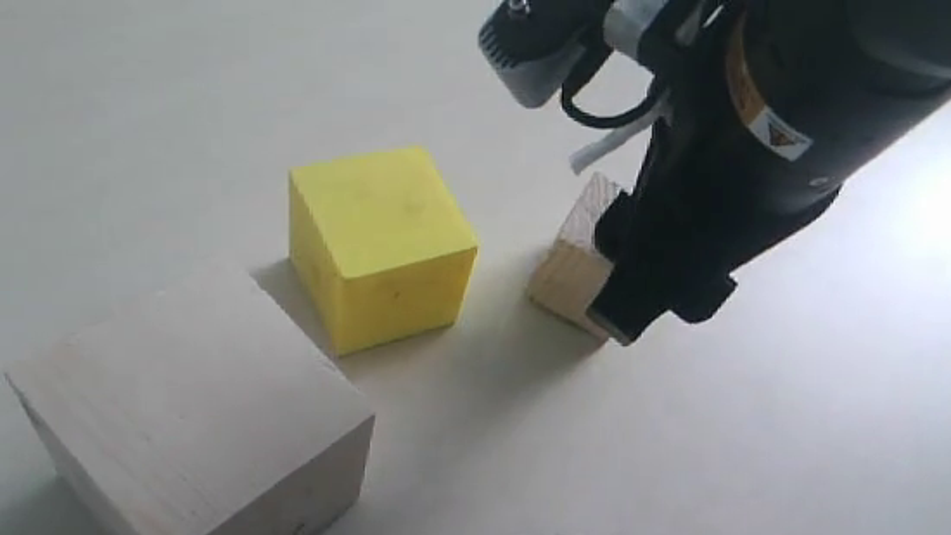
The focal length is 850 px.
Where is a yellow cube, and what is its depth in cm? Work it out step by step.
Pixel: (382, 234)
Edge pixels: (358, 156), (408, 335)
Span in pixels = sqrt((408 - 358)**2 + (335 - 156)**2) = 186 px
Physical span ~ 8.0 cm
Depth = focal length * physical span / span in pixels = 850 * 8.0 / 186 = 36.6 cm
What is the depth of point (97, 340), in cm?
27.3
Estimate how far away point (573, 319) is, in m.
0.421
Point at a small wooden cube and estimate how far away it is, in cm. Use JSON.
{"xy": [194, 416], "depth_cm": 26.9}
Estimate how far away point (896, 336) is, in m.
0.480
